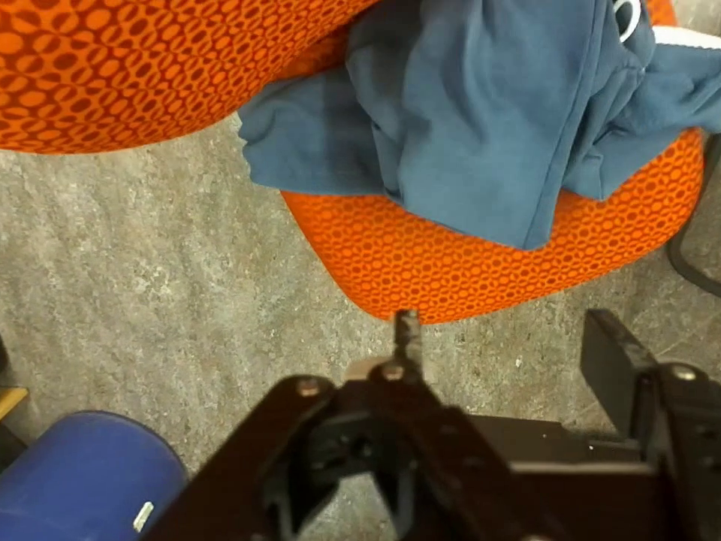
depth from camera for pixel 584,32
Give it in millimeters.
468

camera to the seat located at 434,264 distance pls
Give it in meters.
0.738

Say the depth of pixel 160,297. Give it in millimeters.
1486

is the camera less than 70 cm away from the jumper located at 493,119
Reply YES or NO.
YES.

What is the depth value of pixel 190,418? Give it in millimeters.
1669

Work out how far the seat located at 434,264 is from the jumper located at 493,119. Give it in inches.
10.3

